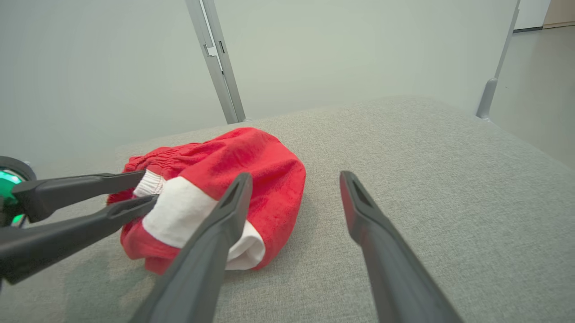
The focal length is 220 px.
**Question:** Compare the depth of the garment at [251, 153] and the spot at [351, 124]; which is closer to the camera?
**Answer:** the garment at [251, 153]

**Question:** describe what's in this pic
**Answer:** A crumpled piece of fabric in red and white sits on a gray textured surface, held by dark gripper fingers on the left, with another pair of dark fingers in the foreground and pale panels behind.

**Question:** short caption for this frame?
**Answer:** Robot grippers handling red and white fabric

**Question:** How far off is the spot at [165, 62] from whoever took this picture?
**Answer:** roughly 0.683 m

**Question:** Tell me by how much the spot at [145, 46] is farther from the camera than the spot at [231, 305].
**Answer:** roughly 0.474 m

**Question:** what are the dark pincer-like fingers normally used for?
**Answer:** They're used for gripping and picking up objects.

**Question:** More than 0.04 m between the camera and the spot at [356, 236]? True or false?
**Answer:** true

